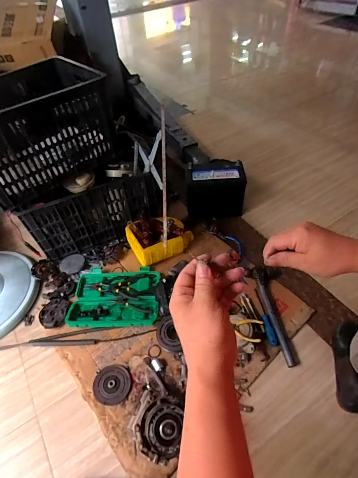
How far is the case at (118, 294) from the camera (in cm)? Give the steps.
Edge pixels: (66, 314), (159, 312)
Physical size across the view ≈ 32.3 cm
Size in the image = sqrt((159 - 66)^2 + (314 - 312)^2) = 93 px
Focal length ≈ 280 px
Depth = focal length * physical size / size in the image = 280 * 32.3 / 93 = 97.2 cm
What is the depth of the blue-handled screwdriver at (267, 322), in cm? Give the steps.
Edge pixels: (255, 289), (274, 347)
Physical size across the view ≈ 19.4 cm
Size in the image = sqrt((274 - 255)^2 + (347 - 289)^2) = 61 px
Depth = focal length * physical size / size in the image = 280 * 19.4 / 61 = 89.0 cm
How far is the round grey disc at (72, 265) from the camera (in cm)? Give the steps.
Edge pixels: (59, 264), (84, 264)
Physical size across the view ≈ 9.9 cm
Size in the image = 84 - 59 = 25 px
Depth = focal length * physical size / size in the image = 280 * 9.9 / 25 = 110.9 cm
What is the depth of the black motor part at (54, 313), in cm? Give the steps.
Edge pixels: (39, 313), (67, 313)
Physical size across the view ≈ 9.5 cm
Size in the image = 67 - 39 = 28 px
Depth = focal length * physical size / size in the image = 280 * 9.5 / 28 = 95.0 cm
